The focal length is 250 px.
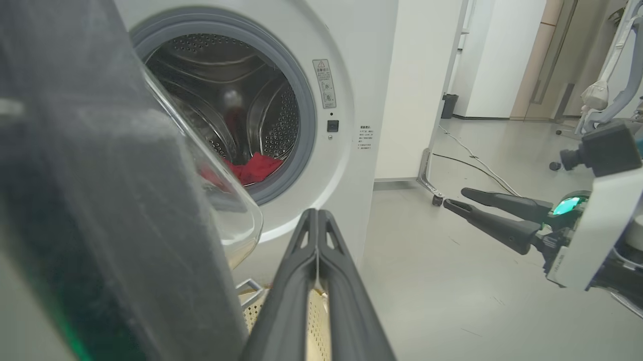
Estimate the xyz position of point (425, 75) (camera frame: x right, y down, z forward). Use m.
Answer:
(0.430, -0.406, 1.006)

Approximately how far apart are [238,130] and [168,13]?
0.386 m

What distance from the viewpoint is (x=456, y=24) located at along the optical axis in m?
0.932

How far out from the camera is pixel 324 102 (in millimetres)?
420

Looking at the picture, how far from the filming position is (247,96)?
2.119 ft

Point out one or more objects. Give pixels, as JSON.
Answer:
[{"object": "thin cable", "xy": [477, 160]}]

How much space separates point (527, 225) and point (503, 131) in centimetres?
292.3

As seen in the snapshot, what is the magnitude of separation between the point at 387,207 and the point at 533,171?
1200 mm

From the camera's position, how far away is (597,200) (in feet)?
0.473

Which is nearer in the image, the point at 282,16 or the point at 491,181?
the point at 282,16

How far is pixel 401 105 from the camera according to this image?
104.1 centimetres

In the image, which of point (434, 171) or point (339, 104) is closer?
point (339, 104)

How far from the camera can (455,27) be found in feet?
3.076

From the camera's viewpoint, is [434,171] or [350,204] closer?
[350,204]

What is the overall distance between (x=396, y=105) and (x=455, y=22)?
0.375m

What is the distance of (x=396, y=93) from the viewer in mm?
1014

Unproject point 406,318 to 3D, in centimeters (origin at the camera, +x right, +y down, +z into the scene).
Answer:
(20.5, 34.6, 58.7)

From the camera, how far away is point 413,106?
105.4 cm
